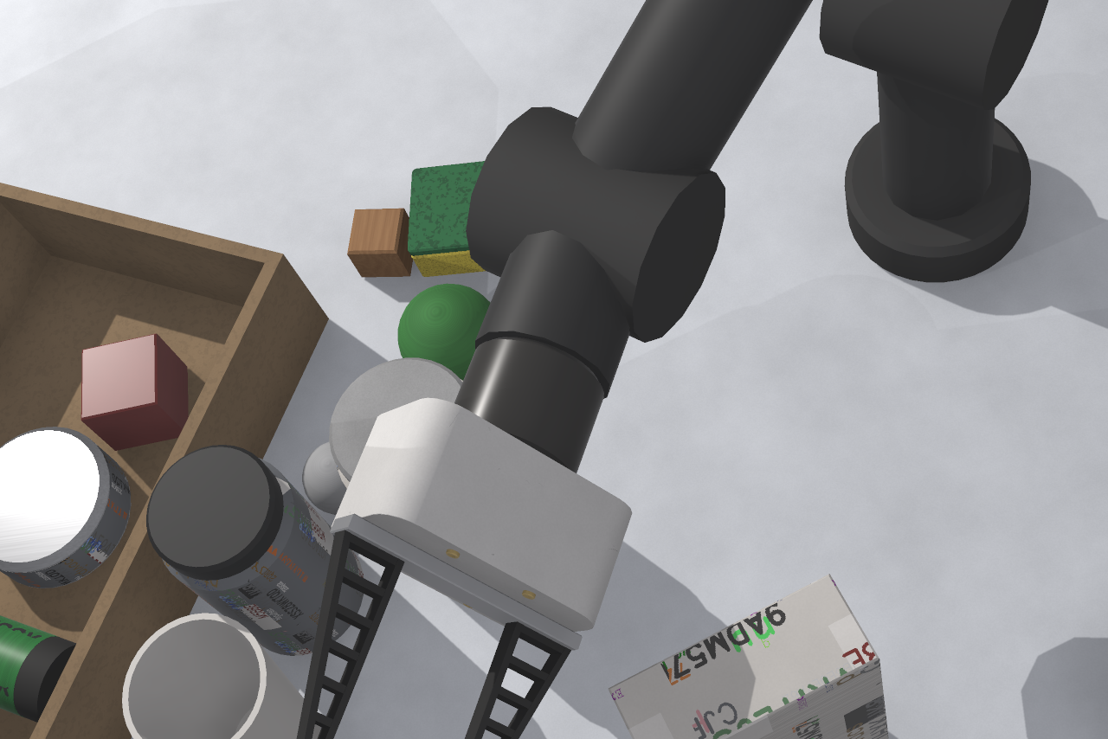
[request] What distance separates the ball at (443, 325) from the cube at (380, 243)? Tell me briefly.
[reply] I get 9 centimeters.
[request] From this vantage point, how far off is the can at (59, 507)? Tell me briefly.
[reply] Maybe 88 centimeters.
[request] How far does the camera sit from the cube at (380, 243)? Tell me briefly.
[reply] Close to 92 centimeters.
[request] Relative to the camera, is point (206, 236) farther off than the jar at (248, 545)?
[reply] Yes
